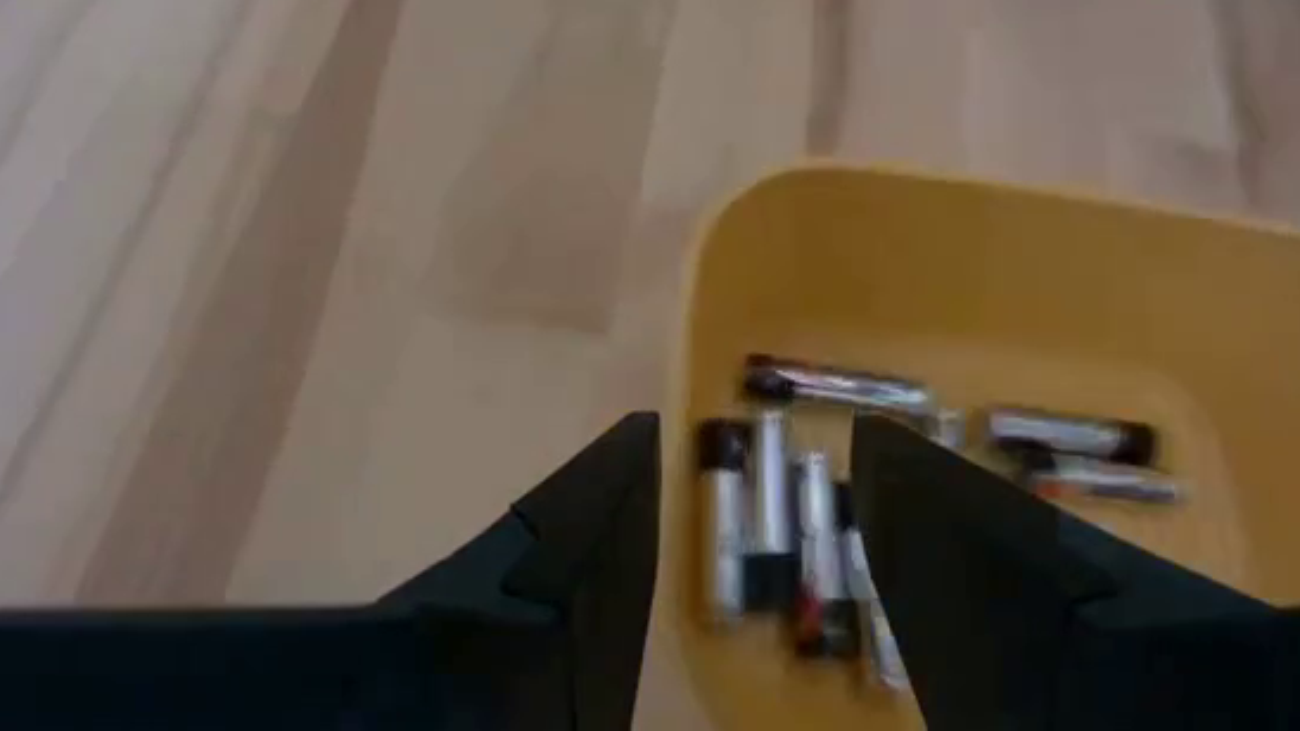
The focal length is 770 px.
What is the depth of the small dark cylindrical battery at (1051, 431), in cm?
19.2
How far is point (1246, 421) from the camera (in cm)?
18.5
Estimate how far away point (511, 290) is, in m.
0.19
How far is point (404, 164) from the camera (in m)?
0.20
